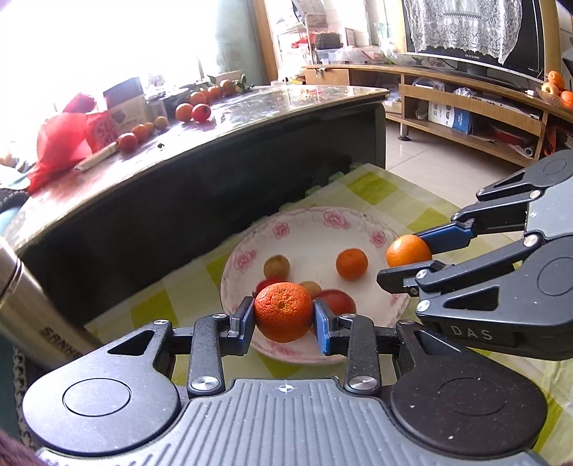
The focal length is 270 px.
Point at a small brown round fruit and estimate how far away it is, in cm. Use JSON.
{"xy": [277, 266], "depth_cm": 25.9}
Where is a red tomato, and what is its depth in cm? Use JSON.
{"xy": [339, 301], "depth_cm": 20.3}
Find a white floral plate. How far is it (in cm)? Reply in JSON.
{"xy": [311, 237], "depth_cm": 30.0}
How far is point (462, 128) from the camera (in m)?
0.941
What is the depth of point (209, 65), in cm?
214.4
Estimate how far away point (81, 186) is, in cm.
25.2
